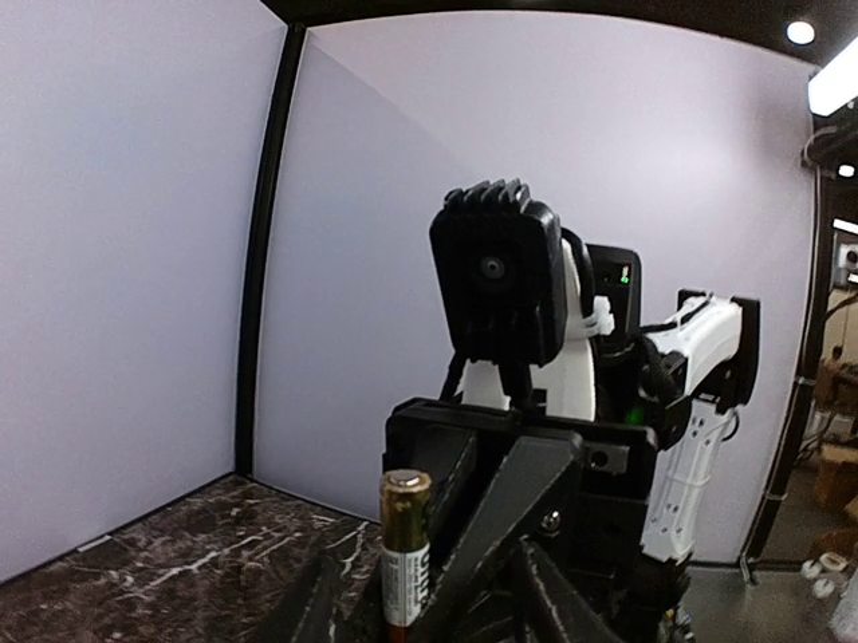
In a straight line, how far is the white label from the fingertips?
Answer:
0.7 cm
